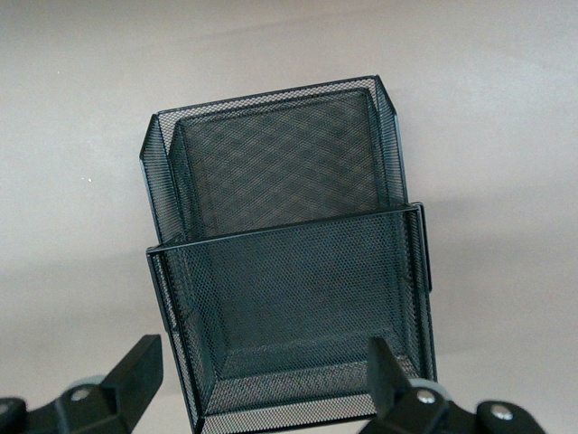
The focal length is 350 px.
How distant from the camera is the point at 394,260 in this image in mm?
419

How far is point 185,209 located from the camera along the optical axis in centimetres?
42.1

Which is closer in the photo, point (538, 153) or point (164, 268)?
point (164, 268)

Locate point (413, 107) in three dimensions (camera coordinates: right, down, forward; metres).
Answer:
(0.153, -0.140, 0.437)

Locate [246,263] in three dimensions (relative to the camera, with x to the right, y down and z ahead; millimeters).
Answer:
(-60, 60, 466)

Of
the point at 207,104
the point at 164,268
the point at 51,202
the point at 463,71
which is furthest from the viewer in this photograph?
the point at 51,202

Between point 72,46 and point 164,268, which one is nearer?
point 164,268

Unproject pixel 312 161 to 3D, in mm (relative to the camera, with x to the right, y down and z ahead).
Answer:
(27, -73, 448)

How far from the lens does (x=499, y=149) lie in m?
0.443

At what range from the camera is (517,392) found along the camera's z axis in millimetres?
495

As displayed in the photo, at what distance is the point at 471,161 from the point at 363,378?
11.75 inches

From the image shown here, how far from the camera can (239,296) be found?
0.471 m

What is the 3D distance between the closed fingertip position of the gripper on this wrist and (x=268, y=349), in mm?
337

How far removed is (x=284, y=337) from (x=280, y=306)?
0.045m

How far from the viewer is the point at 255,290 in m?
0.470

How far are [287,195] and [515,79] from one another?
0.318 metres

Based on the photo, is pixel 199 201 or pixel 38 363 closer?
pixel 199 201

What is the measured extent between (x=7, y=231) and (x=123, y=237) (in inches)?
6.23

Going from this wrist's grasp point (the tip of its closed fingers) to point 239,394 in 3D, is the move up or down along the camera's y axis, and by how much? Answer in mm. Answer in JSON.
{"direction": "down", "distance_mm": 137}

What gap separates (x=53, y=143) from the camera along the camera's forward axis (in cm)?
45.0

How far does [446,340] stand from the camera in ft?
1.587

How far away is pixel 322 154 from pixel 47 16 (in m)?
0.379

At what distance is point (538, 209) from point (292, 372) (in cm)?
38.0

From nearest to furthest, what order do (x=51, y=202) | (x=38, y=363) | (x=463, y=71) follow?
(x=463, y=71)
(x=51, y=202)
(x=38, y=363)

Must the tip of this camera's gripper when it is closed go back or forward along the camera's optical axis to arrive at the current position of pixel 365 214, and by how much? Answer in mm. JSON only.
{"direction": "forward", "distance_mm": 146}

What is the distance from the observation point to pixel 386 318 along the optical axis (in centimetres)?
46.6

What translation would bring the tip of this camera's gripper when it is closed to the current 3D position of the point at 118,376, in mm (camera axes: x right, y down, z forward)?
(-47, -7, -48)
